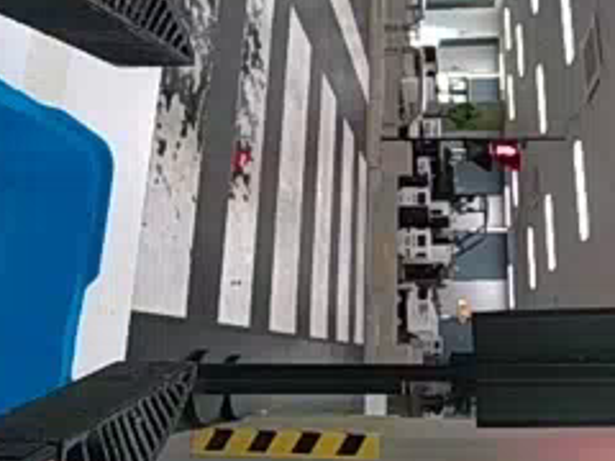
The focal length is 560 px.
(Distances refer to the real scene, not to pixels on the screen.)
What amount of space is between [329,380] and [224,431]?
107.1cm

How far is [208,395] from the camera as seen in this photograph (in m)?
2.566

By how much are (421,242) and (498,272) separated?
119.2 cm

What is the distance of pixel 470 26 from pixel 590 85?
259.3 cm

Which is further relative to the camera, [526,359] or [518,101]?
[518,101]

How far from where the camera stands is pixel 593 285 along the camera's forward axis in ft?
17.524

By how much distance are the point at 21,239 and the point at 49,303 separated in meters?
0.059

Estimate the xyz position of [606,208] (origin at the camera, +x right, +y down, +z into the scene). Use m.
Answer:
(2.858, -0.205, 4.965)

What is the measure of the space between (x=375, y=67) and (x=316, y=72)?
273.7 centimetres

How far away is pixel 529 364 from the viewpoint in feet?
5.065

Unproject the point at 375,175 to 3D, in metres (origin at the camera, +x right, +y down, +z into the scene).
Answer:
(0.902, -0.721, 7.198)

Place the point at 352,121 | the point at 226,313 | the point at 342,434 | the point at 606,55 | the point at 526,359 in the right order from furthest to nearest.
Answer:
the point at 352,121, the point at 606,55, the point at 226,313, the point at 342,434, the point at 526,359

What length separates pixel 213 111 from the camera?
8.916 feet

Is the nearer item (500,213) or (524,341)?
(524,341)

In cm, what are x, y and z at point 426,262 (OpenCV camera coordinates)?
(175.3, 46.7, 799.2)

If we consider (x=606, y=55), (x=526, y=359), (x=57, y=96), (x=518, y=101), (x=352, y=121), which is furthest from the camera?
(x=518, y=101)

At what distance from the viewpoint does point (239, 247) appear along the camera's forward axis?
3.011 m

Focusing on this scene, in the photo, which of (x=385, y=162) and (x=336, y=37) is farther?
(x=385, y=162)

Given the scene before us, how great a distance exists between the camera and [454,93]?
7464 millimetres

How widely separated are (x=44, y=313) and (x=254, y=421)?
241.5cm

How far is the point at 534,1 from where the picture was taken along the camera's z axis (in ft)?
22.498

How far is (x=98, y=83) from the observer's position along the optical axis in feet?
2.039

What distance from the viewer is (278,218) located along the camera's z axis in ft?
11.929
